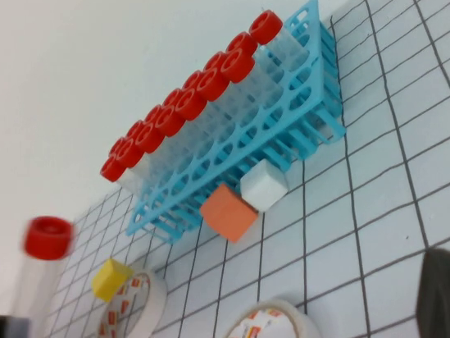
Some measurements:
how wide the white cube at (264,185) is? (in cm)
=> 4.1
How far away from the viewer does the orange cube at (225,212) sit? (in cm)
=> 45.3
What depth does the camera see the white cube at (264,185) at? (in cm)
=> 44.4
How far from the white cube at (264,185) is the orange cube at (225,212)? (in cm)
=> 4.4
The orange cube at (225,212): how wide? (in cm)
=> 4.9
